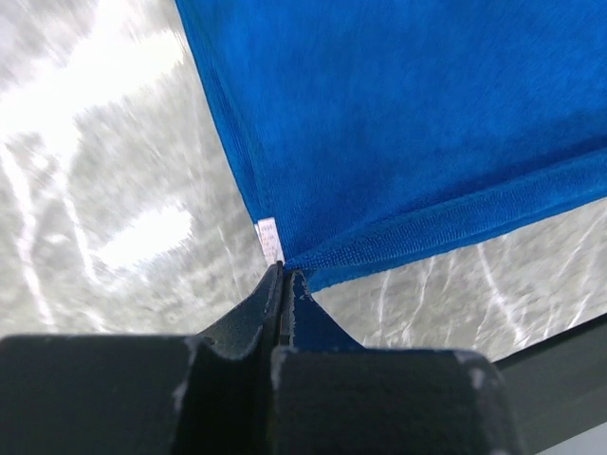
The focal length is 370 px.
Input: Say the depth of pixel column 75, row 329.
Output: About 21.3 cm.
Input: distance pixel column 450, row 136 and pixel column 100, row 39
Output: About 16.4 cm.
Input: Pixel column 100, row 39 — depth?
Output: About 16.3 cm.
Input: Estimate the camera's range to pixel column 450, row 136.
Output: About 17.0 cm.
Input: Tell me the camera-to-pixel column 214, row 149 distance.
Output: About 18.9 cm.
